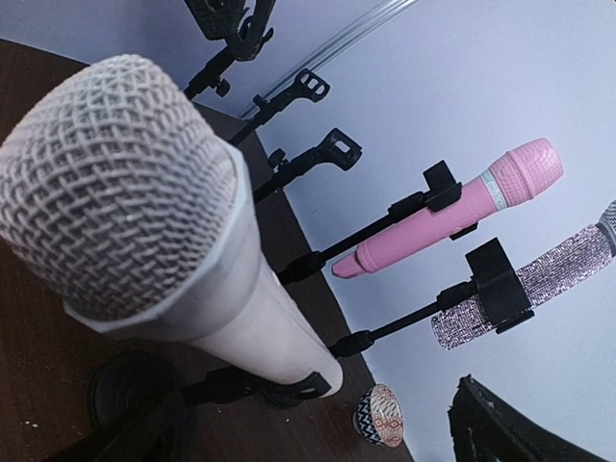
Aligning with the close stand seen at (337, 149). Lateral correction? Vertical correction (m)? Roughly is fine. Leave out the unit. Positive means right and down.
(0.03, -0.02)

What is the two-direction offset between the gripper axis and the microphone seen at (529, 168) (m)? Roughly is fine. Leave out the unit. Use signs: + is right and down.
(0.17, -0.04)

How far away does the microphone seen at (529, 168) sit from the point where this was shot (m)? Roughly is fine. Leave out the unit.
0.21

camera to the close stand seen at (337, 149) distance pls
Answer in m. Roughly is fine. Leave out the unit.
0.40

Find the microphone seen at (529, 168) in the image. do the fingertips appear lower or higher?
lower

